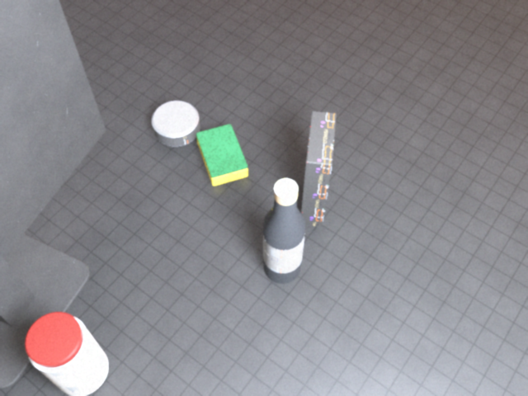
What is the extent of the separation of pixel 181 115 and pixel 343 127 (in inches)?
11.75

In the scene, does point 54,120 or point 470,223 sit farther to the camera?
point 470,223

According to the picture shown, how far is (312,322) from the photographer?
2.992 feet

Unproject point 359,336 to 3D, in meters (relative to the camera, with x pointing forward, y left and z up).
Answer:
(0.900, -0.143, -0.208)

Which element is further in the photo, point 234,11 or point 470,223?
point 234,11

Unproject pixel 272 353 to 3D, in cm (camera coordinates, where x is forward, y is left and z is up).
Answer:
(88.6, -1.3, -23.0)

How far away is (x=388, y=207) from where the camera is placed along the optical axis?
102.0 centimetres

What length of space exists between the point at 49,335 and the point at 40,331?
0.045 ft

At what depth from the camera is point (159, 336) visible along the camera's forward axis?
35.48 inches

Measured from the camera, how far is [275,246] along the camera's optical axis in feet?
2.762

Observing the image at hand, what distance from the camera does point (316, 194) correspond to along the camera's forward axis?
0.917m

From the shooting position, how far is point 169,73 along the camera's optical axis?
3.892 ft

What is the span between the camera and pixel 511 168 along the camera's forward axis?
1.061 m

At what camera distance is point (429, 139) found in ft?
3.595

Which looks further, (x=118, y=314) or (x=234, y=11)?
(x=234, y=11)

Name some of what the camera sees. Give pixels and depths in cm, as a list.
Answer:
- box [318, 167]: 85.6 cm
- jar [66, 353]: 74.0 cm

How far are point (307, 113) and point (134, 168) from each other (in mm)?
337

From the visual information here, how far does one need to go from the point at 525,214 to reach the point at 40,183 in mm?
782
